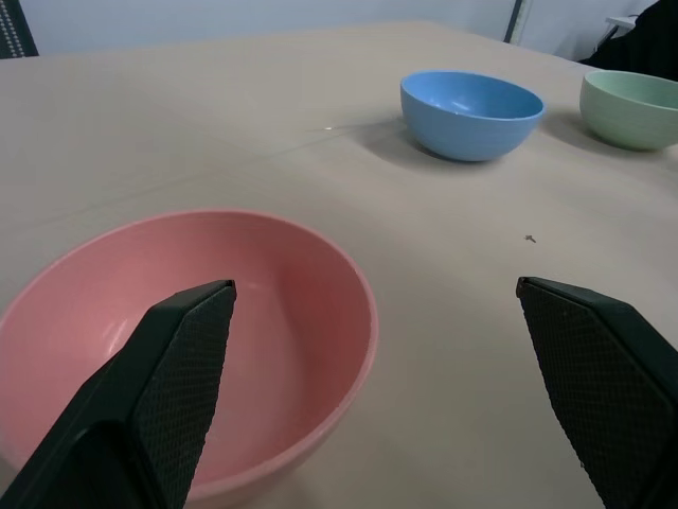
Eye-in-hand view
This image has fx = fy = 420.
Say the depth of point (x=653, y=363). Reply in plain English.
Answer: 6.2 cm, roughly.
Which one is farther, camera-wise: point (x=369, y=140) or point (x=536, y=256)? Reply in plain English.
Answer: Point (x=369, y=140), I'd say.
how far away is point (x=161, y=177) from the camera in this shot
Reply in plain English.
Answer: I'd say 32.5 cm.
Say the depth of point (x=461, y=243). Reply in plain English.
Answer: Roughly 28.3 cm.
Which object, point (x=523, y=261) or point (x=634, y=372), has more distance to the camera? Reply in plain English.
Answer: Point (x=523, y=261) is further.
